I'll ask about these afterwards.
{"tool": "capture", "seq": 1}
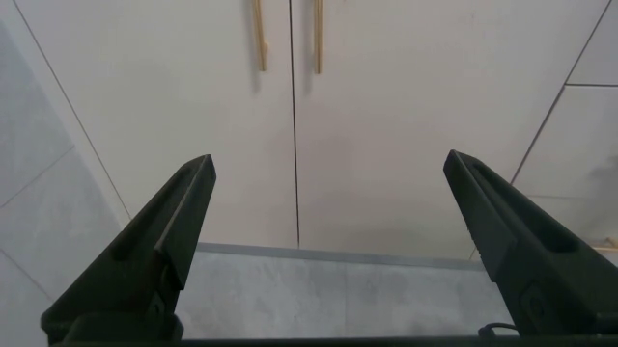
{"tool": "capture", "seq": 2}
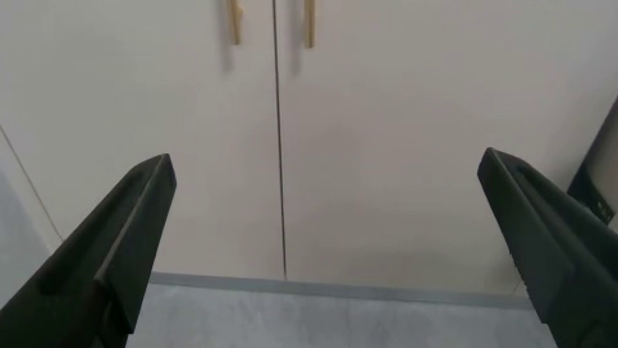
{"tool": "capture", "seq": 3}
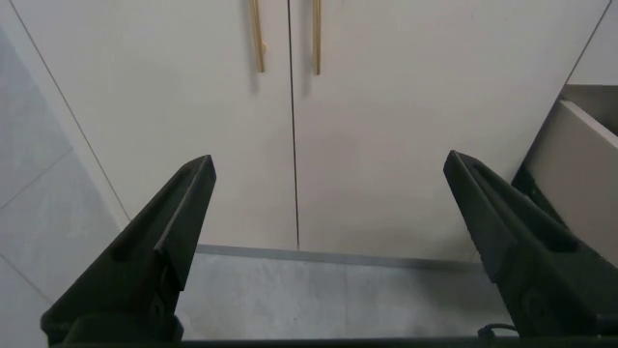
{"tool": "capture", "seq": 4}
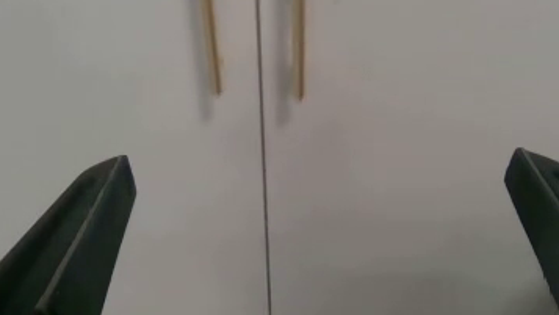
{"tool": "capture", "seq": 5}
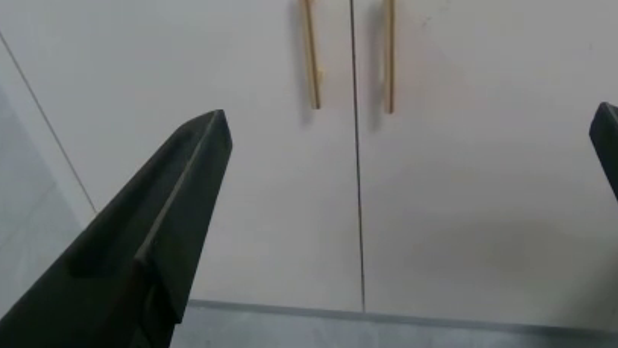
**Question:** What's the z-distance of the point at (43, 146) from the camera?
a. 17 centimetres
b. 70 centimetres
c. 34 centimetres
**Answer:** b

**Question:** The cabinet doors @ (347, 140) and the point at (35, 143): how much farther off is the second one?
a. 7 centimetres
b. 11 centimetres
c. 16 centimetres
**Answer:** b

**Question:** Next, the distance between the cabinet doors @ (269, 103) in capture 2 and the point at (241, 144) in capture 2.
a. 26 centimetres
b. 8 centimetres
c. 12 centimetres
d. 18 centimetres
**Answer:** b

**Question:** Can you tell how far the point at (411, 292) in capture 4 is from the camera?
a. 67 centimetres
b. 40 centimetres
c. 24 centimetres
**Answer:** a

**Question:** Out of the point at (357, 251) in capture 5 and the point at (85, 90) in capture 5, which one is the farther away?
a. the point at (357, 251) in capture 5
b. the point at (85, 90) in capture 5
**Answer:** a

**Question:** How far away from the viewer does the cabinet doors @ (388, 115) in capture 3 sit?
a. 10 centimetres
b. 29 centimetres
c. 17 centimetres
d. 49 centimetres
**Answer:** d

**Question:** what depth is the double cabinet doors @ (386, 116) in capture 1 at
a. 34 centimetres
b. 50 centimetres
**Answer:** b

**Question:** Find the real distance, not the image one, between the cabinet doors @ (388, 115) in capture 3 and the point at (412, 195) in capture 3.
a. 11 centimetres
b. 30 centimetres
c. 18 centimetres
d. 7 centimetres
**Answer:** c

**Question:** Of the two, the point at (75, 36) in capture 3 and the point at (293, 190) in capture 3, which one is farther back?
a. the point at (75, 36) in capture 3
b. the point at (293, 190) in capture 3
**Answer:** b

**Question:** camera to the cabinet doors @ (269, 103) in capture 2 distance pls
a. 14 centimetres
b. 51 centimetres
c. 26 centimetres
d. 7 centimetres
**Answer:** b

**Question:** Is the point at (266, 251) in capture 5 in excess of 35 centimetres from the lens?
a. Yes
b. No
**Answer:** a

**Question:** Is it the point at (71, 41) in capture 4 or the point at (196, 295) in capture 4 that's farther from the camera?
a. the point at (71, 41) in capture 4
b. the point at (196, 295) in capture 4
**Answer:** b

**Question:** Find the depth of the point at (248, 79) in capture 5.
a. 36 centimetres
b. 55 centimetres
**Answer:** b

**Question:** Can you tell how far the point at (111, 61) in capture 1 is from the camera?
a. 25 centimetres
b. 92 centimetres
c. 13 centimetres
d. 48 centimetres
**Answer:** d

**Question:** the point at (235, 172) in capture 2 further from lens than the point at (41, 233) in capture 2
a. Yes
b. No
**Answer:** b

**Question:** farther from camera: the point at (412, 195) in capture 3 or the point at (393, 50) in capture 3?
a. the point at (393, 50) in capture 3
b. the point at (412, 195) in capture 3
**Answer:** b

